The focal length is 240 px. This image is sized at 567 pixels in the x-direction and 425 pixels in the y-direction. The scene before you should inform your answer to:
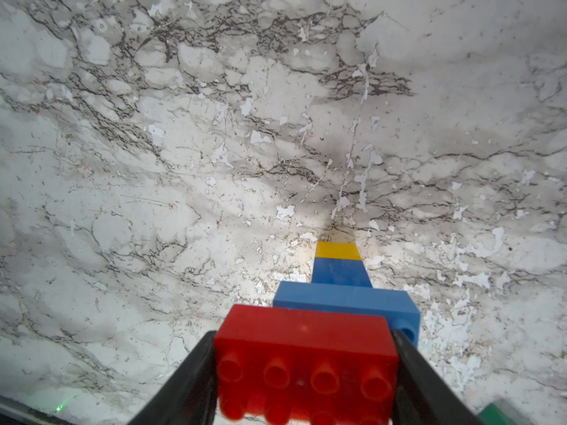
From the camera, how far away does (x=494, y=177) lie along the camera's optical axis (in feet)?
0.550

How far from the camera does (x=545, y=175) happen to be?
16.1cm

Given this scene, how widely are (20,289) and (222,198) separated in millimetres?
240

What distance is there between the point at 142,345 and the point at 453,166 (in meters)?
0.316

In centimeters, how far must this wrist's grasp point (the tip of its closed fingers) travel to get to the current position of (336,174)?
12.6

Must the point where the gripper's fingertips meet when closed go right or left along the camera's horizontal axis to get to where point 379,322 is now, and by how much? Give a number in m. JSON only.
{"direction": "right", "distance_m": 0.028}

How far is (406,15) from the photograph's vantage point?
0.536 feet

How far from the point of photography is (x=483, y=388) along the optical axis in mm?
191

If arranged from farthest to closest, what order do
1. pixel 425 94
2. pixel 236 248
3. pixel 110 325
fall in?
pixel 110 325 → pixel 236 248 → pixel 425 94

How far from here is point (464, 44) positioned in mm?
159

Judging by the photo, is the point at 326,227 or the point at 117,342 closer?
the point at 326,227

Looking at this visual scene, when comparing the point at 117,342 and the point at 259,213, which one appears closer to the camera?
the point at 259,213

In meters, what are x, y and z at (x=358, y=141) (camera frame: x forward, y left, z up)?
(0.181, -0.058, 0.051)

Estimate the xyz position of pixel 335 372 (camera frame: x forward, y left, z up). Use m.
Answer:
(0.072, -0.016, -0.045)

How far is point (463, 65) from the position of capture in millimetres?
161

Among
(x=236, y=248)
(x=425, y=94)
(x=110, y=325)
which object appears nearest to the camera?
(x=425, y=94)

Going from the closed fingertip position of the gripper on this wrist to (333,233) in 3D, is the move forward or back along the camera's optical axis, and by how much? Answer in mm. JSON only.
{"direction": "forward", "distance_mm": 99}

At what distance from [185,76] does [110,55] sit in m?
0.068

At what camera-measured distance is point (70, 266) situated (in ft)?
0.805

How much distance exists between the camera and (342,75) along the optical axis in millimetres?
176

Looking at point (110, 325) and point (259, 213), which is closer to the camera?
point (259, 213)

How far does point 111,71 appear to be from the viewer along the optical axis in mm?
208

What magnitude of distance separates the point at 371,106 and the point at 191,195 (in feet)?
0.533

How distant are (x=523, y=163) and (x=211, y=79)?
0.798 ft

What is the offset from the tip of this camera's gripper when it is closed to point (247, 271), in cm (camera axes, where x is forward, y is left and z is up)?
(11.8, 3.7, 0.2)

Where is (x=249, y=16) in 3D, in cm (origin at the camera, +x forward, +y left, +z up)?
(18.2, 2.5, 13.9)

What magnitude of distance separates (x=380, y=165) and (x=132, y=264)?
23.7 centimetres
